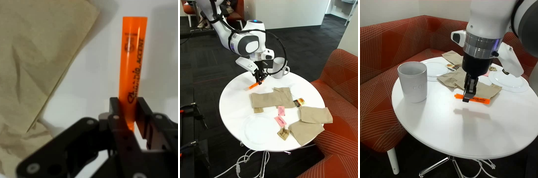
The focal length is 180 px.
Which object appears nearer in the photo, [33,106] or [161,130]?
[161,130]

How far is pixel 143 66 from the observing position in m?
0.182

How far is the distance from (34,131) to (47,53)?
0.099 metres

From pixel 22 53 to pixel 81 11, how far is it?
0.234 ft

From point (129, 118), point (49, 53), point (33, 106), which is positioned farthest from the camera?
point (33, 106)

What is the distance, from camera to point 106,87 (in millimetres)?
193

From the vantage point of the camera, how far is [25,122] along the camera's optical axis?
21.0 cm

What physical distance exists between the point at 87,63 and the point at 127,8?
0.063 metres

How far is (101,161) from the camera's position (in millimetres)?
234

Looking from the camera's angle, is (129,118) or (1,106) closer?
(129,118)

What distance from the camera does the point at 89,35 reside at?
0.569ft

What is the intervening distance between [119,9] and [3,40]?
0.374 feet

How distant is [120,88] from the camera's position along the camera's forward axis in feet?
0.488

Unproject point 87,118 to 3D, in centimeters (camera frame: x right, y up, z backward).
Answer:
(-0.1, -2.0, -12.2)

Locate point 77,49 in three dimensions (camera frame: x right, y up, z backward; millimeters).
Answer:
(-10, 38, -171)

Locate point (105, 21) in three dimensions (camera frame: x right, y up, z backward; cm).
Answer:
(1.5, 6.2, -16.8)

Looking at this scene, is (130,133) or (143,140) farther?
(143,140)

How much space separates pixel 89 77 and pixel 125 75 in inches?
2.27

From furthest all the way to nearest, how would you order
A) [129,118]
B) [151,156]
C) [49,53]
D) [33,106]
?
1. [33,106]
2. [49,53]
3. [129,118]
4. [151,156]

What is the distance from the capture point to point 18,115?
0.681 ft

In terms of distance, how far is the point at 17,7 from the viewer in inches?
6.40

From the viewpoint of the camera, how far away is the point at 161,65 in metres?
0.180

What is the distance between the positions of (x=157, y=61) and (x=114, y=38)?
1.90 inches
